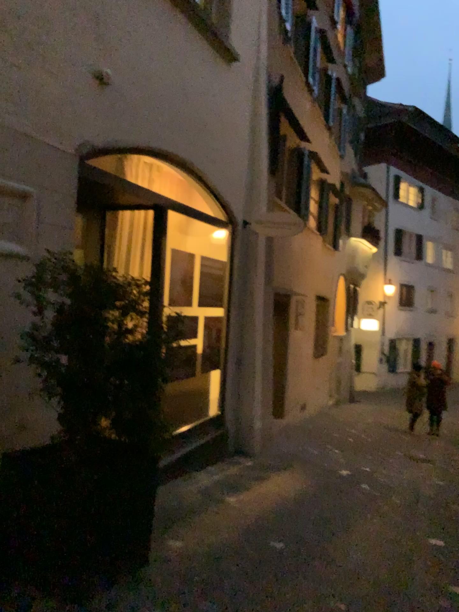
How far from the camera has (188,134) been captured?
4551 millimetres

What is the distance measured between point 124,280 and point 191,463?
2761 mm

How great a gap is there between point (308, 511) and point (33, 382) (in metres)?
2.44

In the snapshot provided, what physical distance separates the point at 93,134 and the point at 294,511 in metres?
3.17

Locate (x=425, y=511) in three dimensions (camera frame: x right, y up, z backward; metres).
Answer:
(1.76, -1.90, -4.57)

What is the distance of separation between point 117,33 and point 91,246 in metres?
1.70

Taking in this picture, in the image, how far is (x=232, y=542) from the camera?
3.25 meters

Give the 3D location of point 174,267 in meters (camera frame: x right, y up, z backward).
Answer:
(-0.50, 0.29, -4.73)

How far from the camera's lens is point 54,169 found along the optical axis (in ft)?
9.92

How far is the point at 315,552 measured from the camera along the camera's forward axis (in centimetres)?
330

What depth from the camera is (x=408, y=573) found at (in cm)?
318

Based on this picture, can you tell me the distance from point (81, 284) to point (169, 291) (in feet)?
7.30

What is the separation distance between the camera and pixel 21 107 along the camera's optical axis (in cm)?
277

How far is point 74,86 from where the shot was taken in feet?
10.3

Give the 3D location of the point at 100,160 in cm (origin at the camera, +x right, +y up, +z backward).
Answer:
(-87, 95, -346)

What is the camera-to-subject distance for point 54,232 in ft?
10.0

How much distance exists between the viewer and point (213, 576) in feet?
9.12
